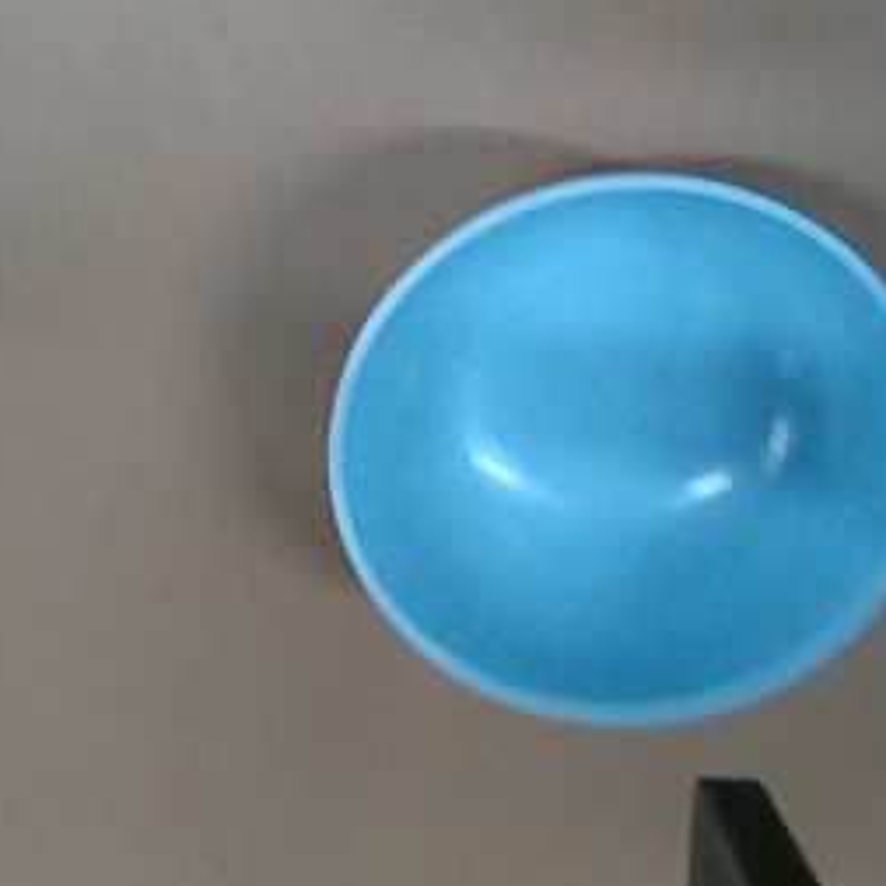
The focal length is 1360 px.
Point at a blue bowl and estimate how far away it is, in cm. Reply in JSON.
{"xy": [635, 435], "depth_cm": 35.6}
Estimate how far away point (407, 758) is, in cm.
40.3
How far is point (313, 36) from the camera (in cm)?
33.0
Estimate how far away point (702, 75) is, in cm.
32.7
